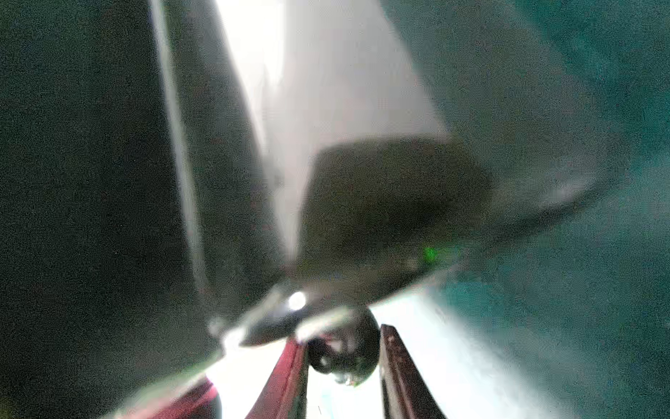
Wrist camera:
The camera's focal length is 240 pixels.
> Checking: how far is point [298, 357] from my camera right now (cm)? Tell me briefly.
8.4 centimeters.
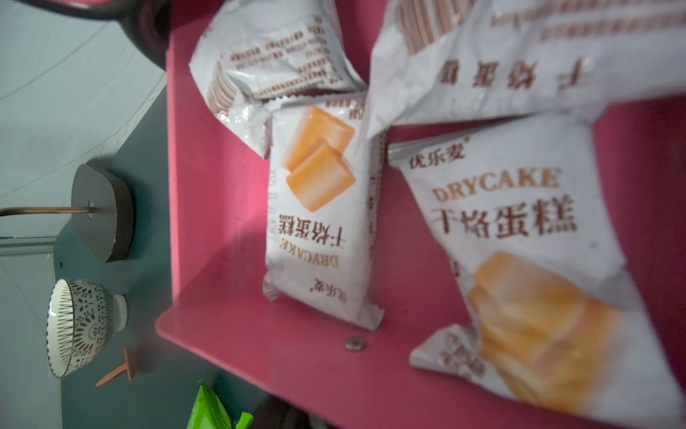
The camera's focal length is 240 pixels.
> Checking: how far is point [145, 144] from my camera right now (cm)? Tell me briefly.
35.5 centimeters.
